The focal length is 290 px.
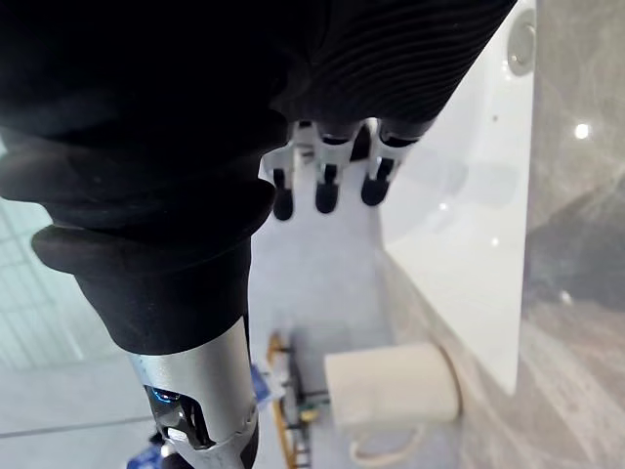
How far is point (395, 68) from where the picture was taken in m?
0.067

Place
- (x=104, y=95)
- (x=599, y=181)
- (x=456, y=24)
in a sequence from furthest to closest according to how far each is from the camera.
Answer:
1. (x=599, y=181)
2. (x=456, y=24)
3. (x=104, y=95)

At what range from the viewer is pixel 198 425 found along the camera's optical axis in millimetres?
76

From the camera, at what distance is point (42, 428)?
797 millimetres

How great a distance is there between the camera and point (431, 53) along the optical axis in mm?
64

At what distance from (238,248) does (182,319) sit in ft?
0.063

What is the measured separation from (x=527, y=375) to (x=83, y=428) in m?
1.042

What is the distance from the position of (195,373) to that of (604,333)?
154 millimetres

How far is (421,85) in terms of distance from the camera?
0.074 metres

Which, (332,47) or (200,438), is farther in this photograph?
(200,438)

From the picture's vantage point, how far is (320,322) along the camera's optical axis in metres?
0.661

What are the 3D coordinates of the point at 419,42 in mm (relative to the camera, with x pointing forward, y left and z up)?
(60, -23, 41)

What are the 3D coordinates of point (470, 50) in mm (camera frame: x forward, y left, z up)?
(67, -37, 44)

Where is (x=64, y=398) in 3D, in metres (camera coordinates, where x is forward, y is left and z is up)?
(0.774, 0.635, -0.401)

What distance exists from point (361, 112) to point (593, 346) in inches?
5.48

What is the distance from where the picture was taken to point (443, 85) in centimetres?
7.7

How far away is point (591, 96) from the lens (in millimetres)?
102

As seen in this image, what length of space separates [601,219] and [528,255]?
48 millimetres

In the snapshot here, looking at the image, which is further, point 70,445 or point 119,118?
point 70,445

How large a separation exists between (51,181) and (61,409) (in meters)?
1.061

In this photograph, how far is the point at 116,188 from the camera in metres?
0.046

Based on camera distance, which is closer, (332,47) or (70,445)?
(332,47)

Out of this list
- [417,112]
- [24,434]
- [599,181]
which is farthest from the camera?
[24,434]
